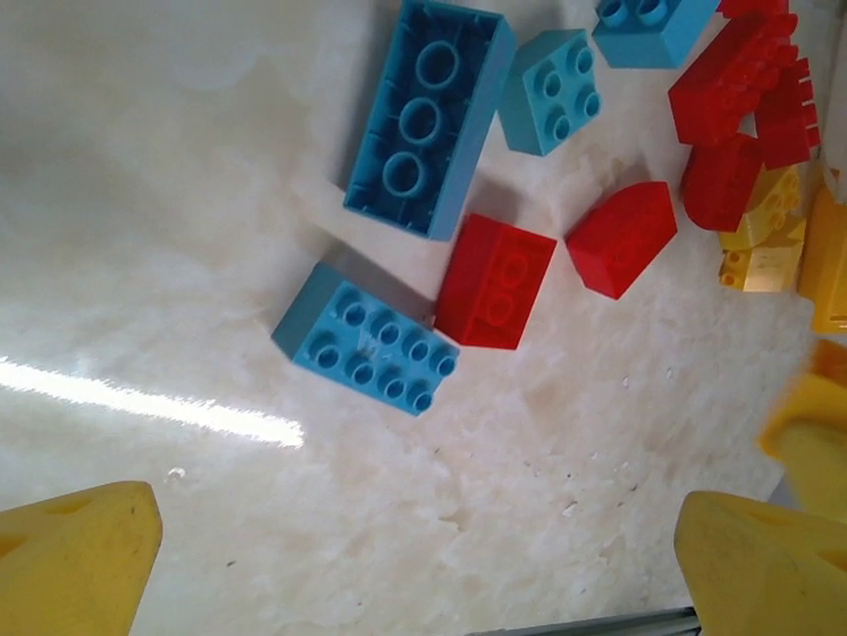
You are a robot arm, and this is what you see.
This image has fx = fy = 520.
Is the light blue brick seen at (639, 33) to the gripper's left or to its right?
Right
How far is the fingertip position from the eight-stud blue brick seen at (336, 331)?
About 8.6 cm
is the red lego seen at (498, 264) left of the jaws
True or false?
False
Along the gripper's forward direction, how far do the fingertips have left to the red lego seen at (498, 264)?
About 11.6 cm
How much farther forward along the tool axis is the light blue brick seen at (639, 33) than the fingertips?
About 14.7 cm
